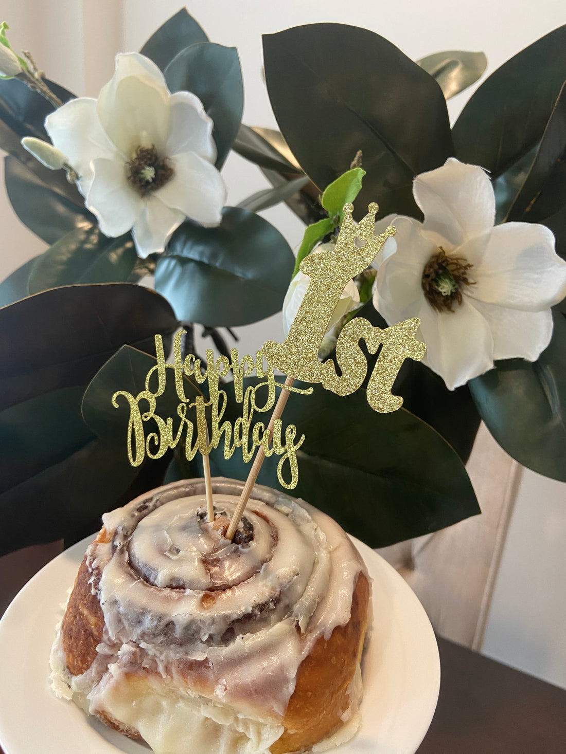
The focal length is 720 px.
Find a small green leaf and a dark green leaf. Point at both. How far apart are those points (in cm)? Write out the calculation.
Small green leaf: at (225, 270), depth ≈ 38.8 cm
Dark green leaf: at (367, 469), depth ≈ 36.9 cm
Difference across the image ≈ 12.8 cm
Depth difference = 38.8 − 36.9 = 1.9 cm
Total distance = √(difference across the image² + depth difference²) = √(12.8² + 1.9²) = 12.9 cm
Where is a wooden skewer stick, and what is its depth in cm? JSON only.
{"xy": [257, 461], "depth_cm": 31.6}
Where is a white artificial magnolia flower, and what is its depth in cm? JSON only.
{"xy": [140, 155], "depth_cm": 39.0}
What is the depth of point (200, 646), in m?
0.289
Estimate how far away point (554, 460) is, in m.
0.335
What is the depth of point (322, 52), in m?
0.324
